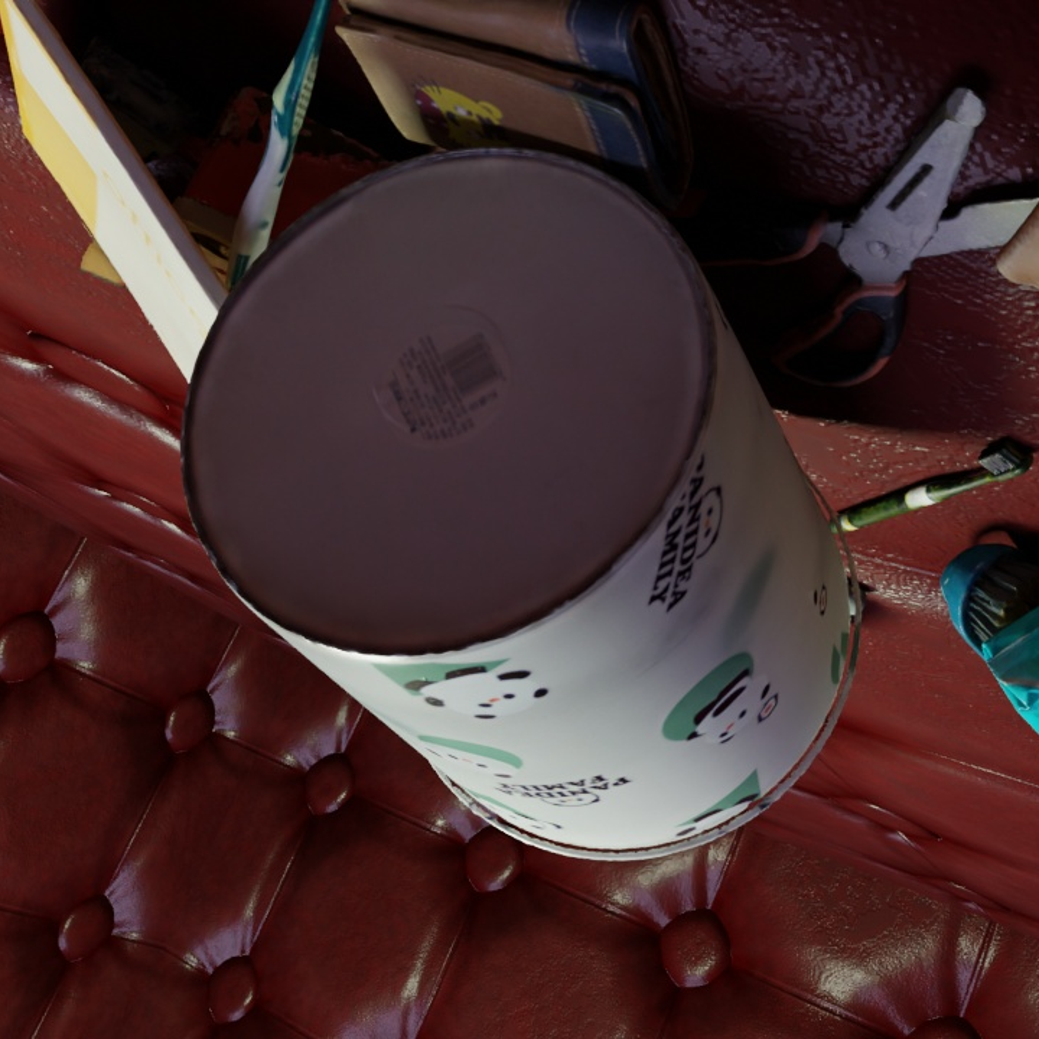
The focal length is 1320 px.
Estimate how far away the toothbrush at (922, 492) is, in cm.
65.6
